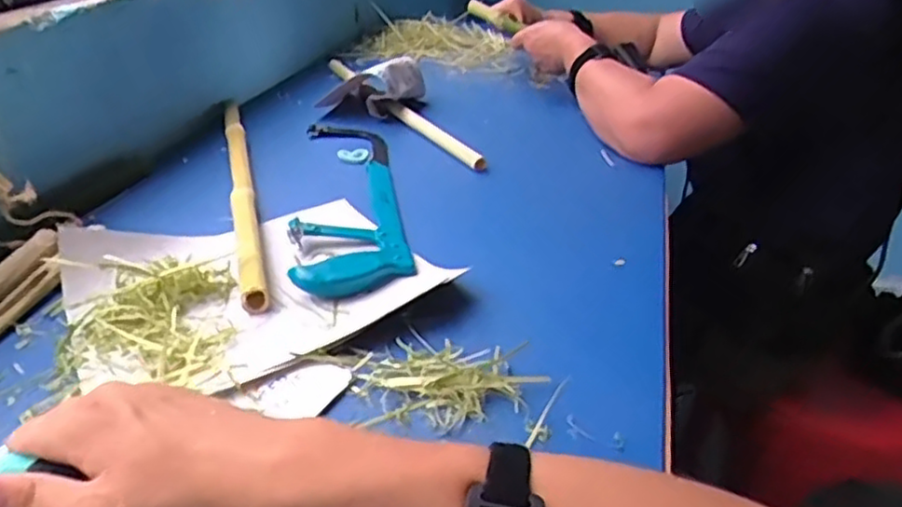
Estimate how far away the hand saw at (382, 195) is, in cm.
77.4
